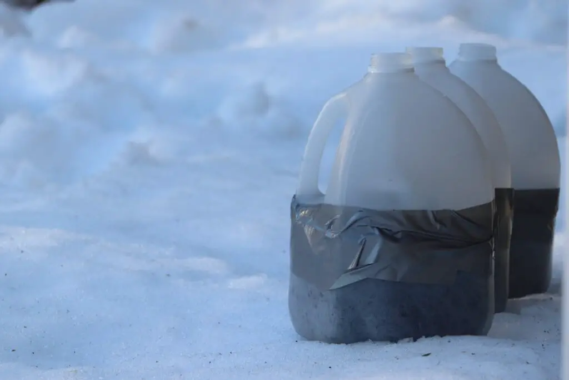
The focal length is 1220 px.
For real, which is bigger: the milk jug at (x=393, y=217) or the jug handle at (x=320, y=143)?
the milk jug
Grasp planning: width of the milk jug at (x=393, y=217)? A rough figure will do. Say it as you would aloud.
seventeen centimetres
